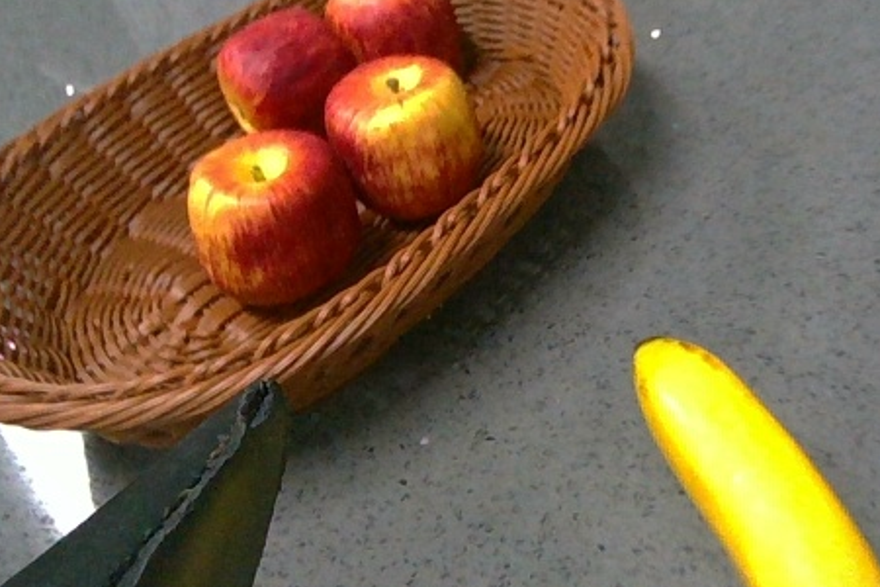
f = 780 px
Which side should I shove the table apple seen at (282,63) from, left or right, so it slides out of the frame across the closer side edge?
right

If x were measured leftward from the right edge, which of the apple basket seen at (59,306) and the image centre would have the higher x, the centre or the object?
the object

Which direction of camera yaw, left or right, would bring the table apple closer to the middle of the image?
left

